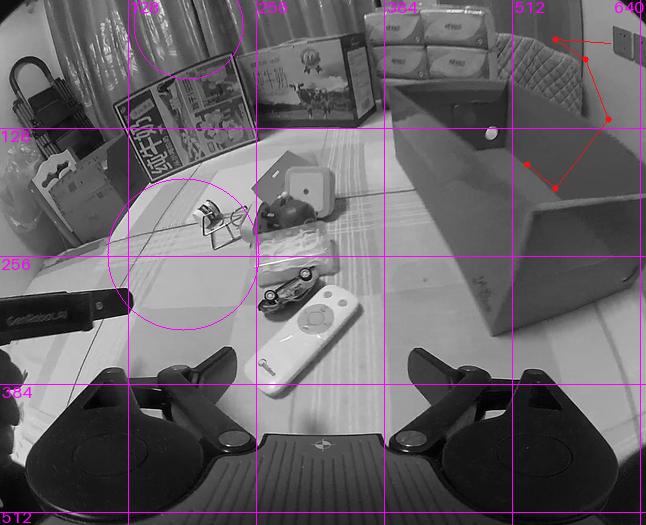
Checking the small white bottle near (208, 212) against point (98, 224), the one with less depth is the small white bottle near (208, 212).
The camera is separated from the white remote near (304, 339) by 9.6 inches.
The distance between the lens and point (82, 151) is 50.7 inches.
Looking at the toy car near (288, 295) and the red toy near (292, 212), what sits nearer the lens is the toy car.
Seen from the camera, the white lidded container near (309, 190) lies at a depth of 14.3 inches.
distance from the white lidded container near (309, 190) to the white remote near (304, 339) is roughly 7.8 inches
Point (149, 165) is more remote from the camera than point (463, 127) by 6.6 inches.
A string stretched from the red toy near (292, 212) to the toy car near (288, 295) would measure 4.2 inches.
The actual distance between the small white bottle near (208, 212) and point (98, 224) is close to 42.4 inches.
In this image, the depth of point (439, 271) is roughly 11.1 inches.
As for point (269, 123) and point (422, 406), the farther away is point (269, 123).
